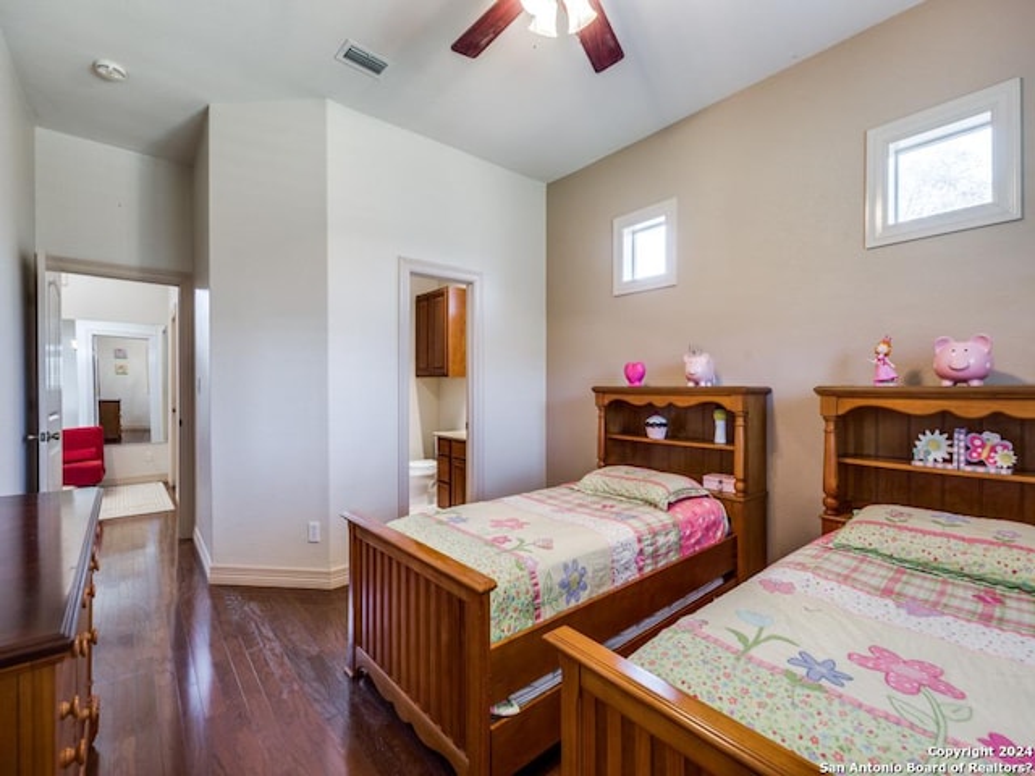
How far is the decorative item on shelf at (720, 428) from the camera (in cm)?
288.5
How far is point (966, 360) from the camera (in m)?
1.99
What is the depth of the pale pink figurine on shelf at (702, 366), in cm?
299.0
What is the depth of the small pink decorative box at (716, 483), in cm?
280.9
